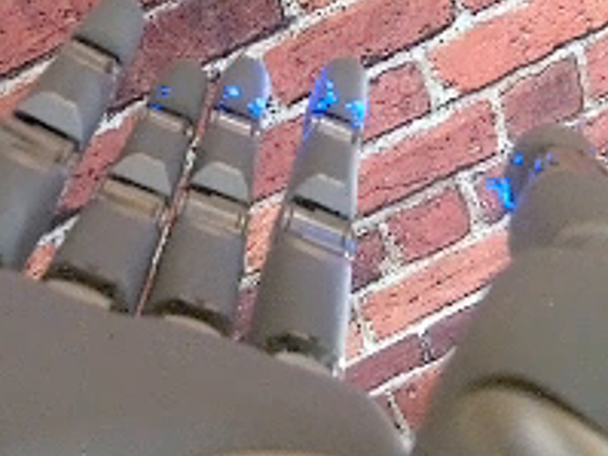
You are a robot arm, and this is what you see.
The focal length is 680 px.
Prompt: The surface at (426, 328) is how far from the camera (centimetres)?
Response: 78.0 cm

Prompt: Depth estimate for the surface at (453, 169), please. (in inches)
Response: 27.6 in

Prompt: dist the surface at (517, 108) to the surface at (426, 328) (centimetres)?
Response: 24.4 cm

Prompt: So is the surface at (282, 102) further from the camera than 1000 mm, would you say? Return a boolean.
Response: False

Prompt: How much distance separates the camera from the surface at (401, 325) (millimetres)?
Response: 771 mm

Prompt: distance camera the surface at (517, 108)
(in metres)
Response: 0.686 m

